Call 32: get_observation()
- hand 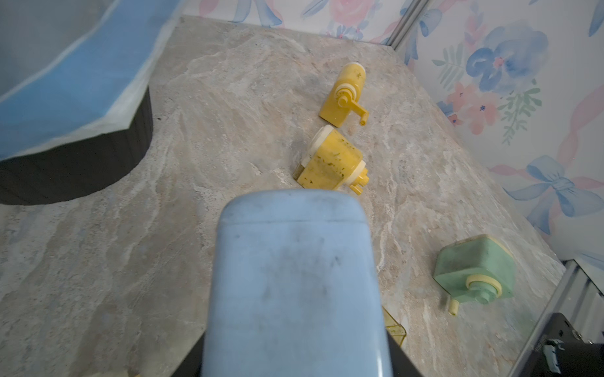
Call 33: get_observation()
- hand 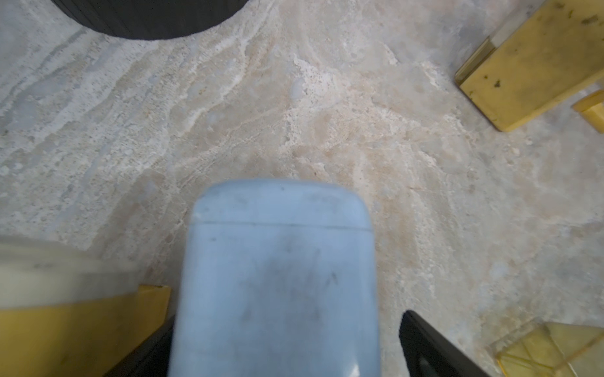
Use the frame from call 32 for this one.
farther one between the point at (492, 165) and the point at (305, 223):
The point at (492, 165).
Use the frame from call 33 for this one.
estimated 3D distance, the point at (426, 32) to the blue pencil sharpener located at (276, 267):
0.246 m.
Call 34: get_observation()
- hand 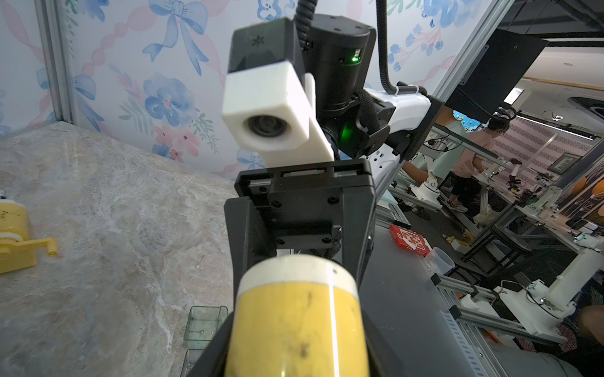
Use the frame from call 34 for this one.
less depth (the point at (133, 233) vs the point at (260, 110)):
The point at (260, 110).
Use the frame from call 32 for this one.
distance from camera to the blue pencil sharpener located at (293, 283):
0.064 m.
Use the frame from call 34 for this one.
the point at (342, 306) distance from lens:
0.073 m.
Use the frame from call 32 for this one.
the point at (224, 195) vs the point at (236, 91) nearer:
The point at (224, 195).
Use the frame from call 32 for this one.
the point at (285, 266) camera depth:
0.066 m.
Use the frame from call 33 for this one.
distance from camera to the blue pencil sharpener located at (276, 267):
0.055 m.
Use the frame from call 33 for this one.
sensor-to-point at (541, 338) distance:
0.133 m.
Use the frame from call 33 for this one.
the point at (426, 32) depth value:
0.207 m.
